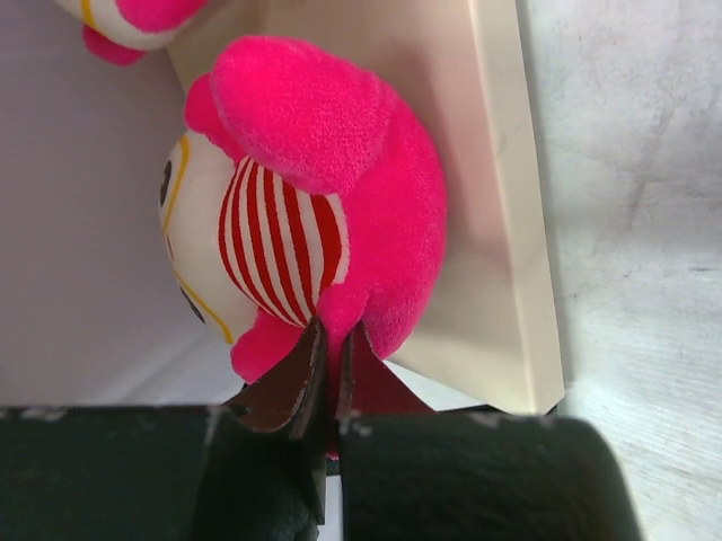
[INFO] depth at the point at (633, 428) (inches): 7.3
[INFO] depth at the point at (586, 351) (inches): 7.3
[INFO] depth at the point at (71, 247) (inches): 11.1
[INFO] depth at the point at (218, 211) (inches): 6.8
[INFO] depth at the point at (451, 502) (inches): 1.2
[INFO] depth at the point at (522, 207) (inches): 6.2
